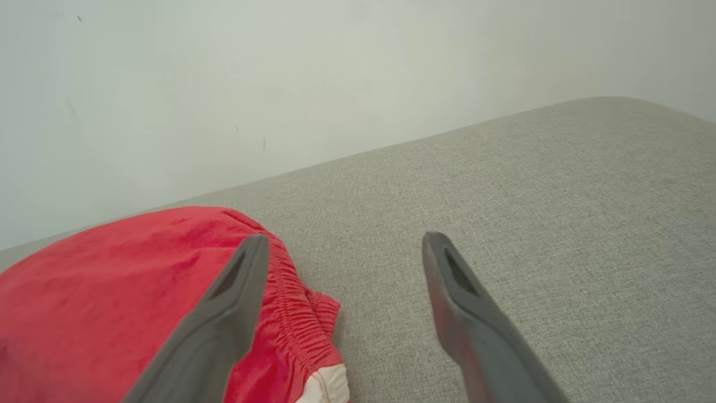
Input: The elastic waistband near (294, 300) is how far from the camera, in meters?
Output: 0.193
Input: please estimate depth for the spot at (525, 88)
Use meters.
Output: 0.631
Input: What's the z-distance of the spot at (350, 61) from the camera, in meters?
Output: 0.606
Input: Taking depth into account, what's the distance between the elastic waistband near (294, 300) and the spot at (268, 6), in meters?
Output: 0.510
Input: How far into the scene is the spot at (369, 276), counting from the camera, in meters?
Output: 0.258
